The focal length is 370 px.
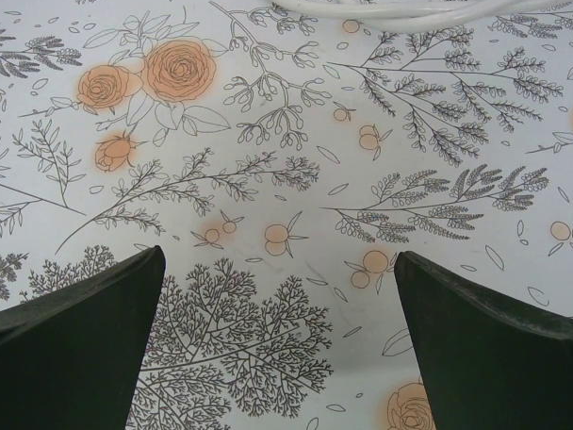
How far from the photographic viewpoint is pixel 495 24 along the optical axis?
205 mm

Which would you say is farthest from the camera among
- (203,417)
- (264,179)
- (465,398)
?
(264,179)

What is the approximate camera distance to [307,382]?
16.0 cm

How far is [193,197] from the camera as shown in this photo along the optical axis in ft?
0.591

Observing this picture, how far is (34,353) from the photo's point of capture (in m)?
0.073

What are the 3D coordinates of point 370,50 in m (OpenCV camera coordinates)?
(0.046, -0.090, 0.201)

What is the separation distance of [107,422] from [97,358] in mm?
22

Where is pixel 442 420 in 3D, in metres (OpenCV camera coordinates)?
(0.045, 0.059, 0.107)

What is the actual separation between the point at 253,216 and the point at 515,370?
0.125m

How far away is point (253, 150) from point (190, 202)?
0.133 ft

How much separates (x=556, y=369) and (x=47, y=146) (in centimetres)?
21.8

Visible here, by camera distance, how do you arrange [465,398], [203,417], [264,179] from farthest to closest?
1. [264,179]
2. [203,417]
3. [465,398]

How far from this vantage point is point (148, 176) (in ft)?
0.600

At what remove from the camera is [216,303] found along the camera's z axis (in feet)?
0.552

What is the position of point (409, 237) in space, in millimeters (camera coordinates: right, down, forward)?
(58, 10, 176)

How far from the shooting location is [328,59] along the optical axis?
0.199 meters

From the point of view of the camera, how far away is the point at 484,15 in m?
0.206

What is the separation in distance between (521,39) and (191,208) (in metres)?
0.200

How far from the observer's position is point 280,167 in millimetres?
184

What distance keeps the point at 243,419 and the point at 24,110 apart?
189 mm

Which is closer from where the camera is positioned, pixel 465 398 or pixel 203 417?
pixel 465 398

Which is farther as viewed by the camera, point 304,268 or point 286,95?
point 286,95
